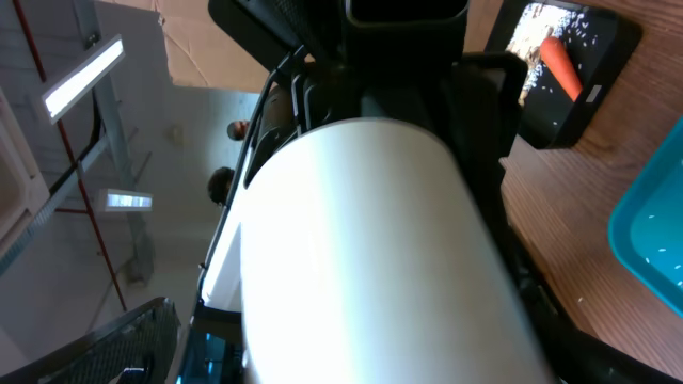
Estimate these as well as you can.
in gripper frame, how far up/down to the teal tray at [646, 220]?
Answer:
down by 11.6 centimetres
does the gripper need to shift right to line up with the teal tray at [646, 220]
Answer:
yep
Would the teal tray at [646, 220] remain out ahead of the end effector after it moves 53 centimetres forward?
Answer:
nope
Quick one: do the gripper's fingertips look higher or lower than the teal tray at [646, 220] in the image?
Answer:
lower
